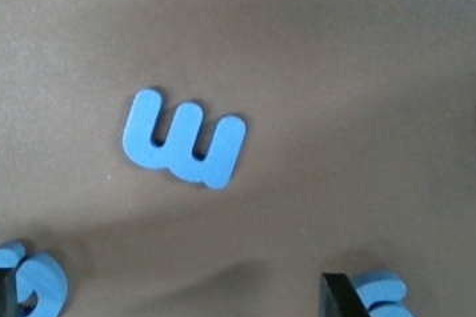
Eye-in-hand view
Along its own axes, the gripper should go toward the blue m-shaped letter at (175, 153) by 0 cm to the right and 5 cm up.
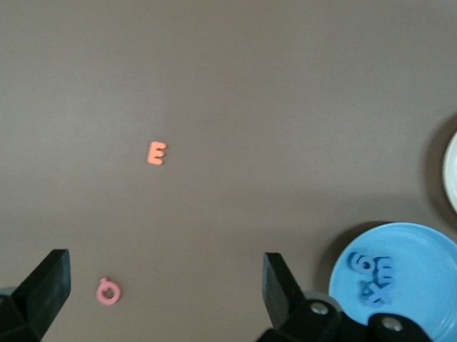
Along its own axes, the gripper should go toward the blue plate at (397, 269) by 31 cm to the right and 14 cm down.
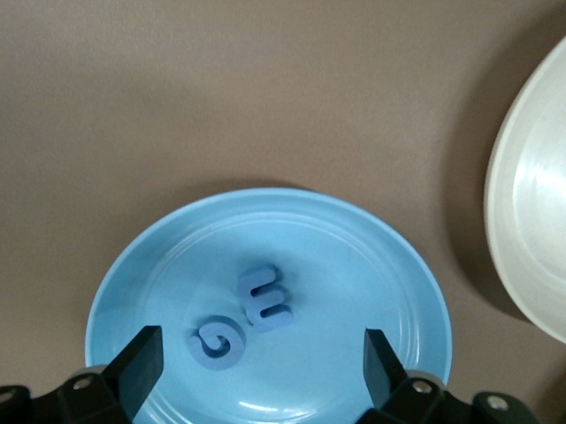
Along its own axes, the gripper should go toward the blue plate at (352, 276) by 5 cm to the right and 3 cm up.
